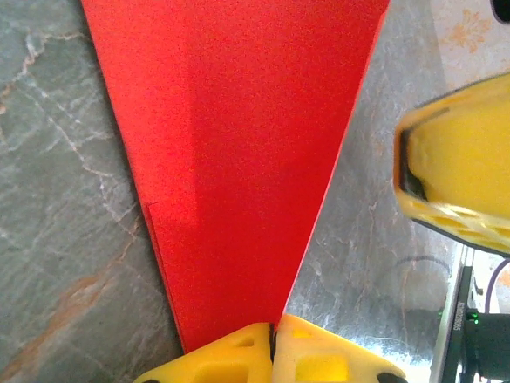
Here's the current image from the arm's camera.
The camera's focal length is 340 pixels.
**Where does the paper at (235, 156) lie vertically with respect to the gripper's line of approach, according to the wrist camera? A rough figure will do.**
Up: 4 centimeters

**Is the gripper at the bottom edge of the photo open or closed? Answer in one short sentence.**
The gripper is closed.

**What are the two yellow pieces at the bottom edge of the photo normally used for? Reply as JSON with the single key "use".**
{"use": "gripping and holding objects"}

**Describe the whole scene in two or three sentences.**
A flat, plain red sheet-like piece that narrows toward the bottom lies over a grey, marble-look surface with pale and rusty veins. Yellow parts appear at the bottom edge and on the right side. In the lower right corner there is a dark device with a small green light and a cable.

**How far does the hand need to go straight ahead to be even with the paper at (235, 156)? A rough figure will do.**
2 centimeters

